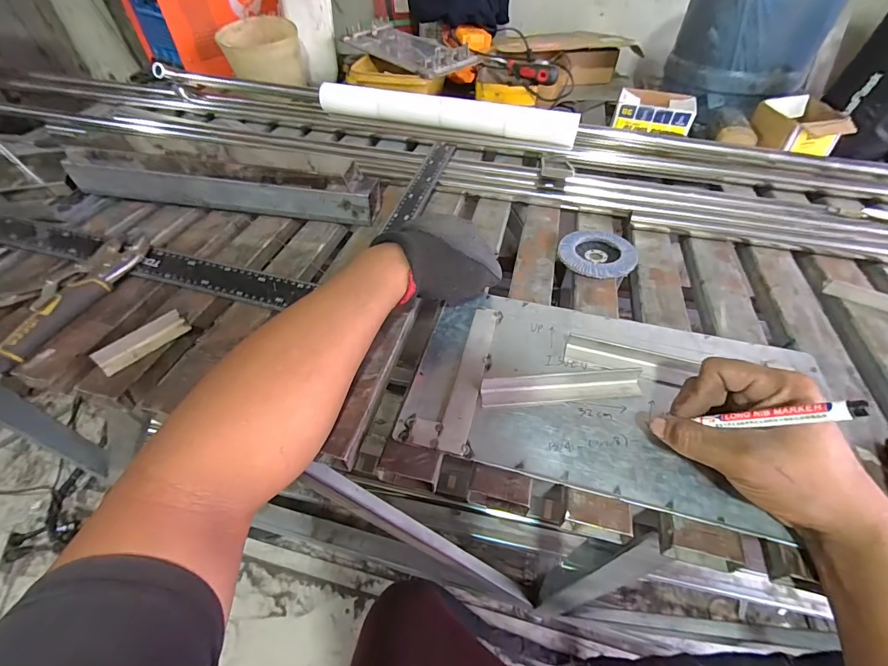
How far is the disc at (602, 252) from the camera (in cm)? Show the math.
Opposite edges: (557, 254), (638, 254)
Real size ≈ 10.6 cm
Apparent size = 638 - 557 = 81 px
Focal length ≈ 380 px
Distance from the camera = focal length * real size / apparent size = 380 * 10.6 / 81 = 49.7 cm
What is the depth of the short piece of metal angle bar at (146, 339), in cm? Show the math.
Opposite edges: (98, 367), (186, 319)
Real size ≈ 10.3 cm
Apparent size = sqrt((186 - 98)^2 + (367 - 319)^2) = 100 px
Distance from the camera = focal length * real size / apparent size = 380 * 10.3 / 100 = 39.1 cm
